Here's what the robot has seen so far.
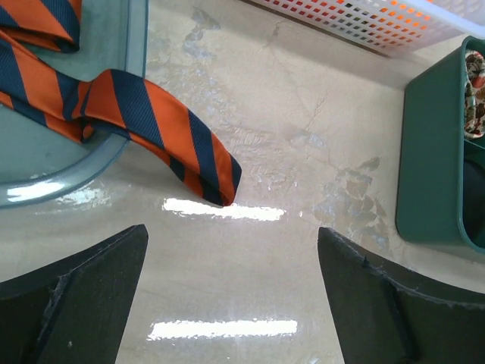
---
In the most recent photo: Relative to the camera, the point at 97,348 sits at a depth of 0.100 metres.
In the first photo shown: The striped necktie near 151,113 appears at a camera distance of 0.181 metres.
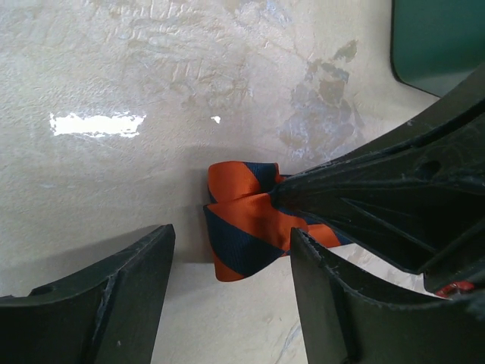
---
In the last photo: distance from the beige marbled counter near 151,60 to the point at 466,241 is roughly 0.161 metres
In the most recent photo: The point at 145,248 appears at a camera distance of 0.109 metres.
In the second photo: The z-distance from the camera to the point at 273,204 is 0.158 metres.
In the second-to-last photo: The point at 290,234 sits 0.296 metres from the camera.
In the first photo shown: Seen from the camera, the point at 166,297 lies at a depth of 0.247 metres.
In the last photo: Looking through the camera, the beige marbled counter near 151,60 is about 0.147 metres away.
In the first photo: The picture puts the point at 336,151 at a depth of 0.333 metres.
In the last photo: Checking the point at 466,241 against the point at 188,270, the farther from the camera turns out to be the point at 188,270.
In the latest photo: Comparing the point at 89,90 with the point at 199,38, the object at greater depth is the point at 199,38.
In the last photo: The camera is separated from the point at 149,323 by 0.110 metres.
